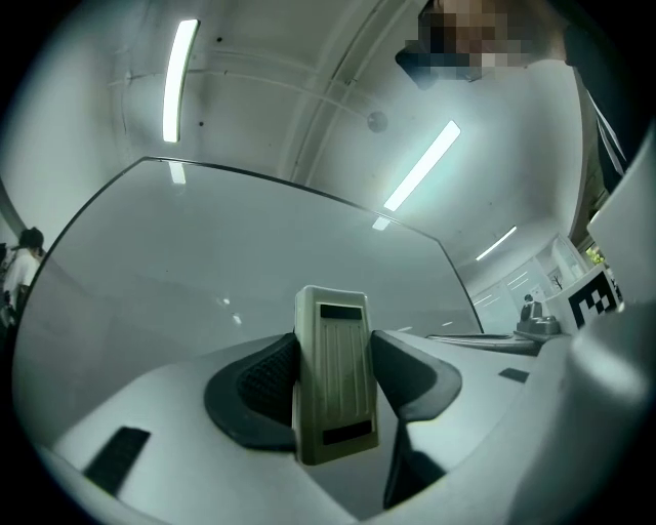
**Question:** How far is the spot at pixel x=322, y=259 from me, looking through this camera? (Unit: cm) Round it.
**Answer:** 31cm.

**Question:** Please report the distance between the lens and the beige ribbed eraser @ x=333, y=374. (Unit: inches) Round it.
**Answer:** 4in.

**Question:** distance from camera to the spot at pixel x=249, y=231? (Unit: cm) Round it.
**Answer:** 28cm.

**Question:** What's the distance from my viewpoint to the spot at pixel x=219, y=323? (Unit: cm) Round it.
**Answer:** 17cm.

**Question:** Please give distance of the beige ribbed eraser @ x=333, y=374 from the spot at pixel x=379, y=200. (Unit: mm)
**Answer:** 2919mm.

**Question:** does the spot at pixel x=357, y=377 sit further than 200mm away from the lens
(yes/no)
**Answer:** No.

